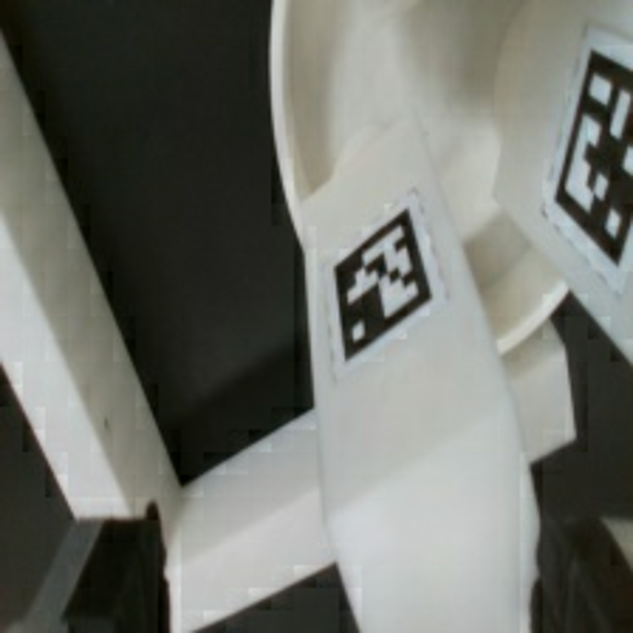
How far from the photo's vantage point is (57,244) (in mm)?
154

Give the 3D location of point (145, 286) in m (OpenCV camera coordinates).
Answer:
(-0.067, -0.005, 0.172)

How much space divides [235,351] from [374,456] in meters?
0.107

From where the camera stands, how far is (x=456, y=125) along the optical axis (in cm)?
15.0

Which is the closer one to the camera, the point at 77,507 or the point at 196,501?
the point at 77,507

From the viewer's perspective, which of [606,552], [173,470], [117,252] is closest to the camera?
[606,552]

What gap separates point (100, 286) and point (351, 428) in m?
0.124

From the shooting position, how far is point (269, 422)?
0.187 metres

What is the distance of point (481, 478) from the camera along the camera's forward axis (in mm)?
77

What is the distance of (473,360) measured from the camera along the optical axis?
0.081 metres

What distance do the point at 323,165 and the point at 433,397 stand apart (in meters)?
0.082

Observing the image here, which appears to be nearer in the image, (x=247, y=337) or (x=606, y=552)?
(x=606, y=552)

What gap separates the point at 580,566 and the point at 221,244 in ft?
0.426

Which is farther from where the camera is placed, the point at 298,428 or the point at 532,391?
the point at 298,428

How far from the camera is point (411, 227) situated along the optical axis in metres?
0.105

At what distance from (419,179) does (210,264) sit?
88 millimetres

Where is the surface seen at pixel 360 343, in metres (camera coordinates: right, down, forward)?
(0.009, 0.004, 0.097)

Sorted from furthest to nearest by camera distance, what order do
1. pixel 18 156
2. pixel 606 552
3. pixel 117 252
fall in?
pixel 117 252 > pixel 18 156 > pixel 606 552

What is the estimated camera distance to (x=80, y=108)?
155mm

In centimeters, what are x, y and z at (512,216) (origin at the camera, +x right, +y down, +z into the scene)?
(5.5, -1.5, 12.8)

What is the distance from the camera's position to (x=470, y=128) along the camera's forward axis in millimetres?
150

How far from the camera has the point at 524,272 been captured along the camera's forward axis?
152 millimetres
